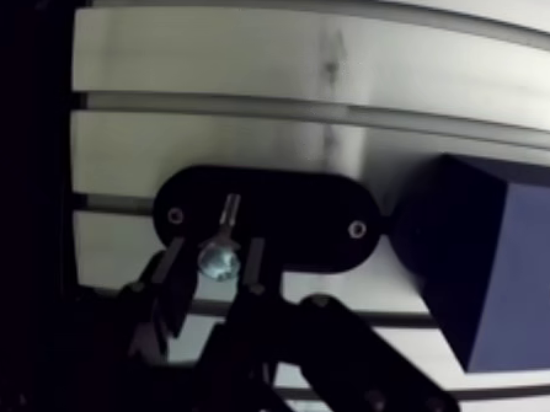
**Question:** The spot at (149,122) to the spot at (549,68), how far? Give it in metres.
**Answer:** That's roughly 0.195 m.

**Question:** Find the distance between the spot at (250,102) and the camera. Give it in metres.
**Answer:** Roughly 0.213 m.

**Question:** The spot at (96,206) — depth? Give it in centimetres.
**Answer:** Around 22.9 cm.

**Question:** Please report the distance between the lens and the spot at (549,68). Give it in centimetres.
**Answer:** That's 19.6 cm.

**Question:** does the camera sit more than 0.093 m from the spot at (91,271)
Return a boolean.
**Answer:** True

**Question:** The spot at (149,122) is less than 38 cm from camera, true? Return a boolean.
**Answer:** True

